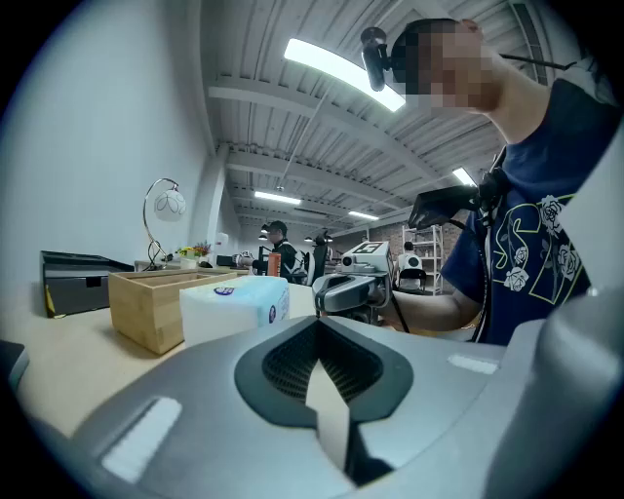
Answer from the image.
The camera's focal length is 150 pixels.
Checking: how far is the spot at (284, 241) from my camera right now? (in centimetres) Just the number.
163.5

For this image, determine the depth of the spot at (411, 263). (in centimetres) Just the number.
258.4

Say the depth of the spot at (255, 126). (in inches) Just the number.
81.0

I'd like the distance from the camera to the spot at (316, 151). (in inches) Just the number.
108.0

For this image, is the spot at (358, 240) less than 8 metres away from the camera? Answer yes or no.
Yes.

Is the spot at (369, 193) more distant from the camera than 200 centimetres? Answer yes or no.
Yes.

